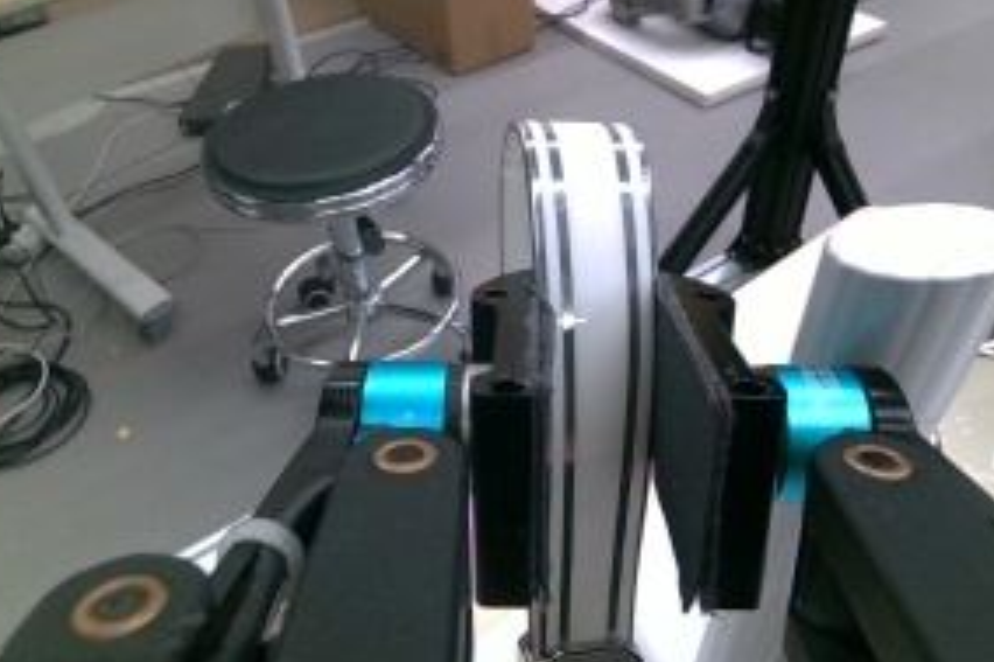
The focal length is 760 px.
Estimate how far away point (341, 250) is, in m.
1.144
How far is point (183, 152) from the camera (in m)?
1.830
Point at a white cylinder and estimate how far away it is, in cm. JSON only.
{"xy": [922, 267], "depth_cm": 8.7}
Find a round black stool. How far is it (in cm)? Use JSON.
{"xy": [323, 148], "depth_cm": 98.0}
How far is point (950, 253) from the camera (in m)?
0.088
